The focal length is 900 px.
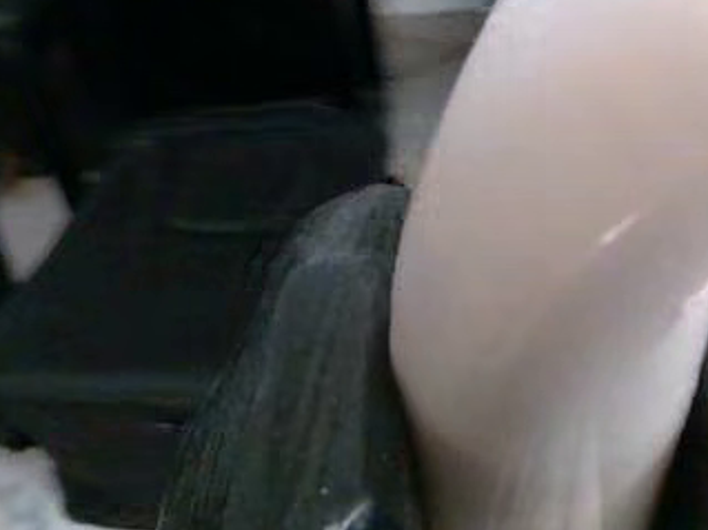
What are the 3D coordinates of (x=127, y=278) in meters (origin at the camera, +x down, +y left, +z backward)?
(0.013, 0.231, -0.941)

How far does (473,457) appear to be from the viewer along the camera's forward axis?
0.063 metres

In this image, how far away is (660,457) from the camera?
0.064 meters

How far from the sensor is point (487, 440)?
0.201 ft

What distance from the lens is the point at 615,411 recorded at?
0.195 ft

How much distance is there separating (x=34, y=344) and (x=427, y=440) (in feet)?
2.906

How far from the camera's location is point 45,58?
3.298ft

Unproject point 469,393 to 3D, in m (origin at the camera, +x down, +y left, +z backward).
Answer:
(0.009, -0.008, -0.060)

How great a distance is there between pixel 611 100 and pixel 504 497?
31 millimetres

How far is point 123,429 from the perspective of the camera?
0.877 m

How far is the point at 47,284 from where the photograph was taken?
95.3cm

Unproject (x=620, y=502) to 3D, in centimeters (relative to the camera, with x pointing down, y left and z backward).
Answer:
(1.7, -2.0, -6.5)

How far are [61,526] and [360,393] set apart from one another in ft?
3.415

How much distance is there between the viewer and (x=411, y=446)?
0.206ft

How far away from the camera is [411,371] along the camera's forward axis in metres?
0.063
